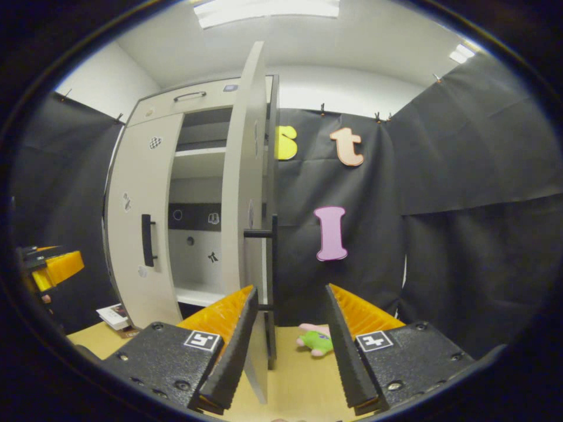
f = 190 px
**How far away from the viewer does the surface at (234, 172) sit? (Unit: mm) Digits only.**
171

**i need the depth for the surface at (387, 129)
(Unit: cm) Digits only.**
101.1

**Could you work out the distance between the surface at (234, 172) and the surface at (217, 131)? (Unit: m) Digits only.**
0.574

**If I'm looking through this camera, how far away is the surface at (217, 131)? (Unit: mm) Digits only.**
620

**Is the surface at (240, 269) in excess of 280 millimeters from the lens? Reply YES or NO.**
NO

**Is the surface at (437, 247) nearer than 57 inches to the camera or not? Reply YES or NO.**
YES

